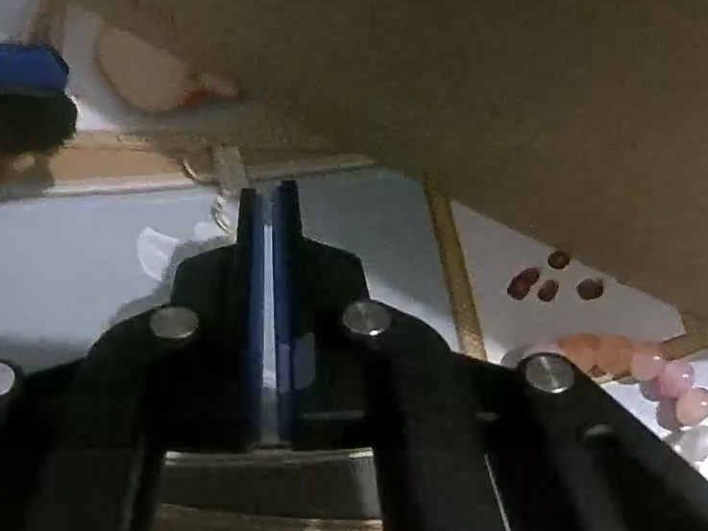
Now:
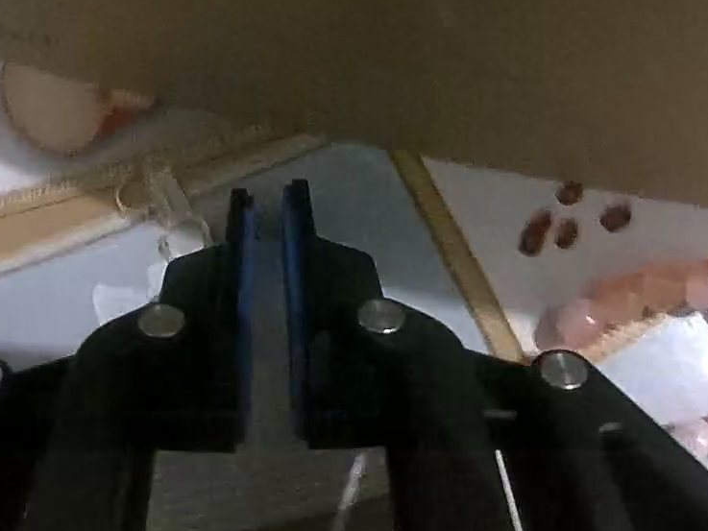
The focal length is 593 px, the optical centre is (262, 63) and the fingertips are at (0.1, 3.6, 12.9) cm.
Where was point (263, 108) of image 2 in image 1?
[329, 124]
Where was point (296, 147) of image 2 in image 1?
[349, 162]
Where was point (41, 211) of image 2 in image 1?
[112, 153]
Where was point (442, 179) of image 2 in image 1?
[461, 220]
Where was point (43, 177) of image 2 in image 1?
[120, 126]
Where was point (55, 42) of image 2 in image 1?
[171, 16]
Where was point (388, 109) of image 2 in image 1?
[431, 155]
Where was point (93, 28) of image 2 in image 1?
[200, 18]
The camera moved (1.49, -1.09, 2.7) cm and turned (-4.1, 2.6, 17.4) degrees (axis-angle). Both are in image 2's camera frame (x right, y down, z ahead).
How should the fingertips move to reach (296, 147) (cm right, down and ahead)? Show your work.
Same point in image 1: (349, 162)
Lens distortion: small
With the camera's turn undone = (349, 162) rotated by (4.1, -2.6, -17.4) degrees = (340, 93)
Shift in y = 93 - 147 = -54 px
Pixels from centre = 93 - 63 = 30 px
Depth = (focal length · move down - pixels from centre · move ahead) / shift = (593 · (-1.09) - 30 · 2.7) / (-54) = (-646.37 - 81) / (-54) = -727.37 / (-54) = 13.5 cm
Right of the camera = (x - centre x) · depth / focal length = (296 - 262) · 13.5 / 593 = 0.8 cm
Down from the camera = (y - centre y) · depth / focal length = (147 - 63) · 13.5 / 593 = 1.9 cm
From the fingertips = (right, down, depth) - fingertips = (0.8, 1.9, 13.5) - (0.1, 3.6, 12.9) = (0.7, -1.7, 0.6) cm
Is that point where the fingertips would close? maybe
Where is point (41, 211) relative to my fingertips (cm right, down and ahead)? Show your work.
Same point in image 1: (112, 153)
Lens distortion: too large to triangulate
Depth by eye ≈ 15.1 cm
Right of the camera ≈ -6.1 cm
Down from the camera ≈ 4.1 cm
From the fingertips = (right, down, depth) - fingertips = (-6.1, 4.1, 15.1) - (0.1, 3.6, 12.9) = (-6.2, 0.5, 2.2) cm
Is that point where the fingertips would close? no
